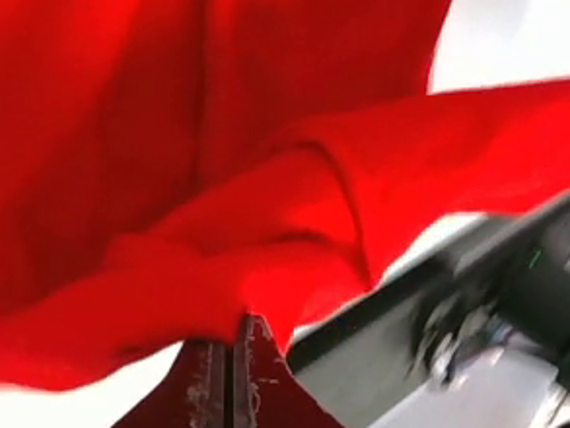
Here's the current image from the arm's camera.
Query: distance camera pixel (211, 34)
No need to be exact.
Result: Around 22 cm.
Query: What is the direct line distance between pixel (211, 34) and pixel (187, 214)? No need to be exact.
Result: Around 6 cm.
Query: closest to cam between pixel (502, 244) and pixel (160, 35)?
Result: Pixel (160, 35).
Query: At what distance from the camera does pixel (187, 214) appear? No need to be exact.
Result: Around 20 cm.
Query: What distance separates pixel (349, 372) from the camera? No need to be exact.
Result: Around 45 cm.
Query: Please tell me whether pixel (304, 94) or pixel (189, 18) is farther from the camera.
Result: Pixel (304, 94).
